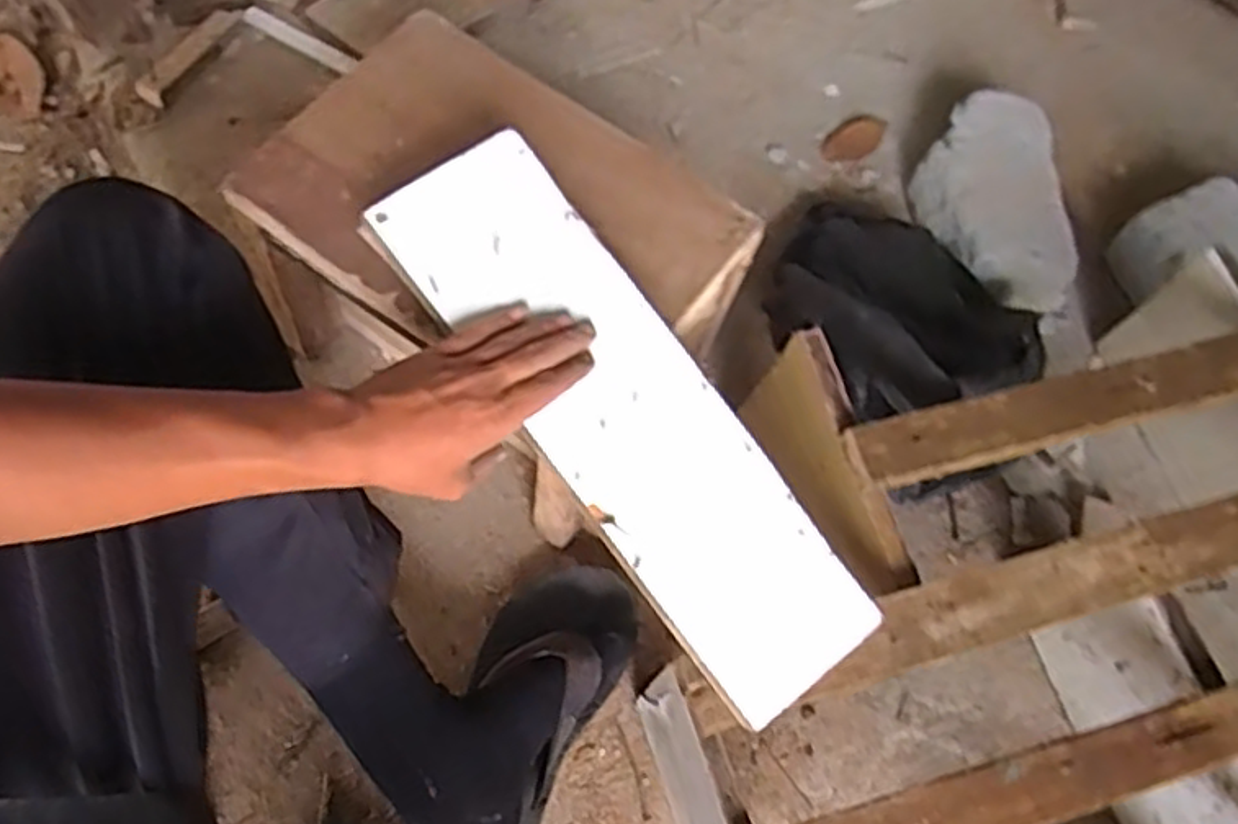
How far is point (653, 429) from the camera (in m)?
0.570
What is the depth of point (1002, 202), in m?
0.822
